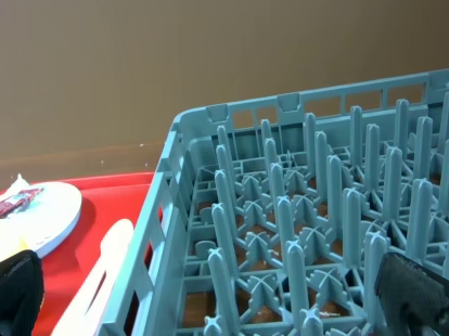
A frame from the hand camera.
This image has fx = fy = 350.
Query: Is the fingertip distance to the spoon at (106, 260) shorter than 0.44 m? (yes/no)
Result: Yes.
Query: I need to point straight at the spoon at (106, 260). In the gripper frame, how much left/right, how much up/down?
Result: Left: 0.107 m / down: 0.190 m.
